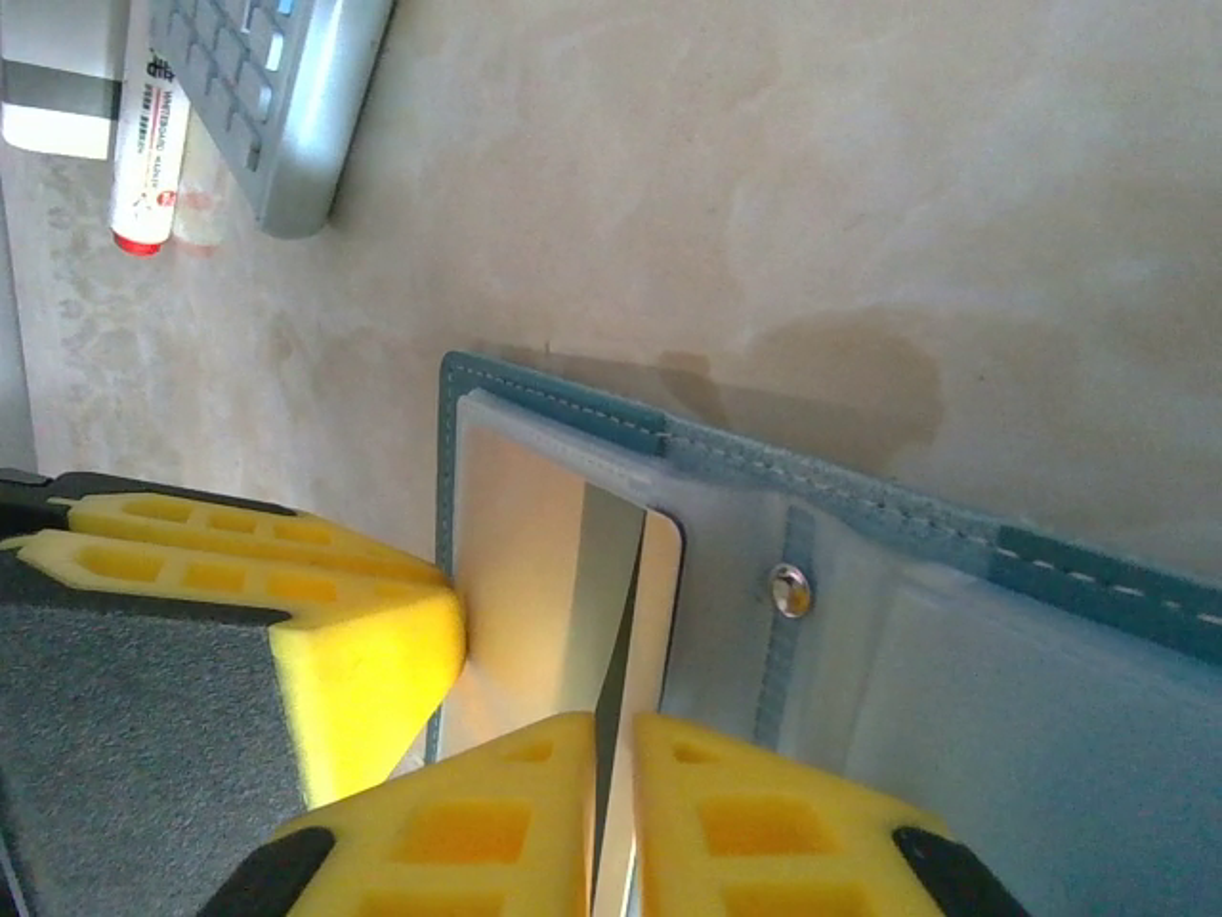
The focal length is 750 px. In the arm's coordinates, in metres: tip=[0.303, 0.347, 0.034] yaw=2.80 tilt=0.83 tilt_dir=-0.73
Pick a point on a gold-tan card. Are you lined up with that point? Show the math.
Gold-tan card: pixel (661, 612)
Where the gripper would land if it went straight down: (677, 717)
Error right in the picture ~ -0.003 m
Error up in the picture ~ 0.015 m
Picture right, in the arm's axes = (cos(yaw), sin(yaw)) = (cos(2.80), sin(2.80)) = (-0.942, 0.335)
Picture up, in the arm's axes = (-sin(yaw), cos(yaw)) = (-0.335, -0.942)
Move = error right * picture right + error up * picture up = -0.003 * (-0.942, 0.335) + 0.015 * (-0.335, -0.942) = (-0.002, -0.015) m
Target = tip + move = (0.303, 0.347) + (-0.002, -0.015) = (0.301, 0.332) m
Length of the move = sqrt((-0.002)**2 + (-0.015)**2) = 0.015 m
Lined up (within 0.02 m)? 0.015 < 0.02, so yes
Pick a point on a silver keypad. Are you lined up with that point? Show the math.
Silver keypad: pixel (268, 86)
Where the gripper would land if it went straight down: (677, 717)
Error right in the picture ~ -0.093 m
Error up in the picture ~ 0.098 m
Picture right, in the arm's axes = (cos(yaw), sin(yaw)) = (cos(2.80), sin(2.80)) = (-0.942, 0.335)
Picture up, in the arm's axes = (-sin(yaw), cos(yaw)) = (-0.335, -0.942)
Move = error right * picture right + error up * picture up = -0.093 * (-0.942, 0.335) + 0.098 * (-0.335, -0.942) = (0.055, -0.123) m
Target = tip + move = (0.303, 0.347) + (0.055, -0.123) = (0.358, 0.224) m
Length of the move = sqrt(0.055**2 + (-0.123)**2) = 0.135 m
Lined up (within 0.02 m)? 0.135 >= 0.02, so no
